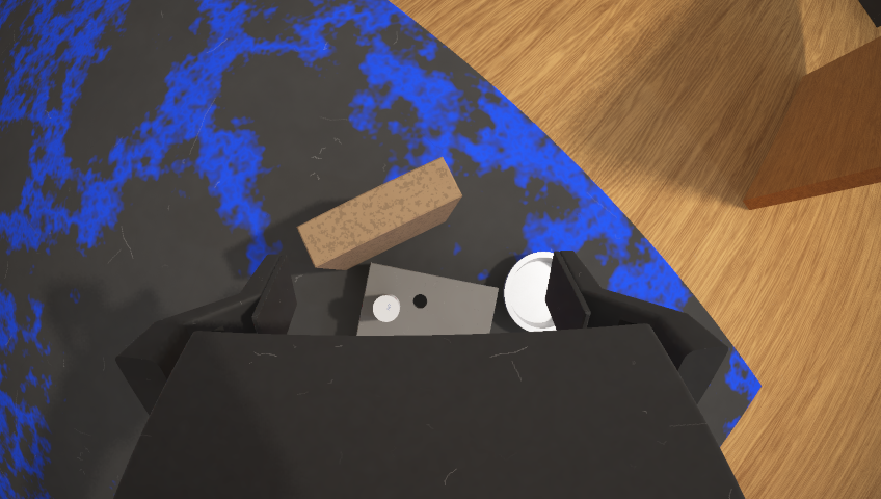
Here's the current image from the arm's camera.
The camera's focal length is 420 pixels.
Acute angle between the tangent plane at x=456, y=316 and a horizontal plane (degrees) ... 0
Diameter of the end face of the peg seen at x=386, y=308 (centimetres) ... 1.7
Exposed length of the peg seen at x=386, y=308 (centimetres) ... 2.3
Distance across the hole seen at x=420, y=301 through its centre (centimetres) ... 1.0
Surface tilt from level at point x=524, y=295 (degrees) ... 0
